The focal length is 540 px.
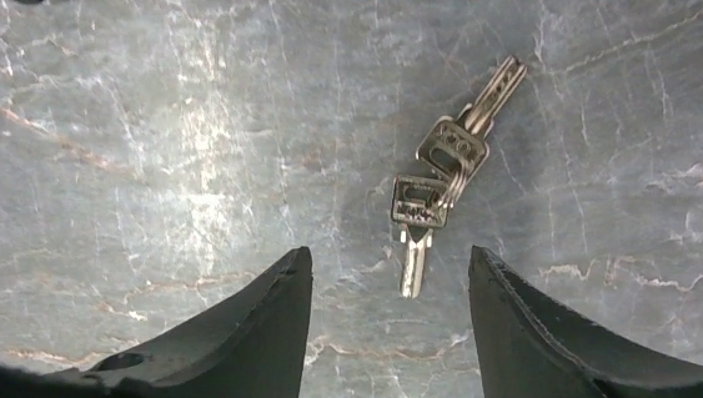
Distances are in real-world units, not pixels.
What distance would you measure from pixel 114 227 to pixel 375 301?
8.9cm

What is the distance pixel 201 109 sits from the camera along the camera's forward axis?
16.7 centimetres

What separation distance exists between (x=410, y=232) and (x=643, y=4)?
0.095m

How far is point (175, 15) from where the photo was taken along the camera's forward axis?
0.522ft

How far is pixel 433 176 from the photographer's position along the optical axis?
165mm

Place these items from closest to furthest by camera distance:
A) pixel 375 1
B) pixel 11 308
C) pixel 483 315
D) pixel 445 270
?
pixel 483 315
pixel 375 1
pixel 445 270
pixel 11 308

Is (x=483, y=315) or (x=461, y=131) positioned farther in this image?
(x=461, y=131)

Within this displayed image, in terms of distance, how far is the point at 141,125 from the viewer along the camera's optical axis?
0.170 metres

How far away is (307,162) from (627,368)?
11.8 cm

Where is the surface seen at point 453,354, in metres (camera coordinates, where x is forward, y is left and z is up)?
(0.183, -0.035, -0.054)

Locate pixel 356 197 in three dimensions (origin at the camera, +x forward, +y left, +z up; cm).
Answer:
(17.0, -0.2, 0.0)

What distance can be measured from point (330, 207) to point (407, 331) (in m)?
0.050

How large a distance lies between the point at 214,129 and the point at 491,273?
0.097m

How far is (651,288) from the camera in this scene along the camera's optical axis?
16.8 centimetres

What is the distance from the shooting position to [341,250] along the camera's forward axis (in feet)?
0.577

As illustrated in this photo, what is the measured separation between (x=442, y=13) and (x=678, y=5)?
6.6cm

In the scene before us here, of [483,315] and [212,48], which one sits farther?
[212,48]

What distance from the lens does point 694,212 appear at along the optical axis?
0.523ft

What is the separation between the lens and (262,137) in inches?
6.59

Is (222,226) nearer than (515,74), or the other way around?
(515,74)

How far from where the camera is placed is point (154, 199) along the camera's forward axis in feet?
0.582

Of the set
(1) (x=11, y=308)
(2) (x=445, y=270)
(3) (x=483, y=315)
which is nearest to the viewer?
(3) (x=483, y=315)

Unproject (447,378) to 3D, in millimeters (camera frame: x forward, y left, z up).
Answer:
(186, -34, -63)
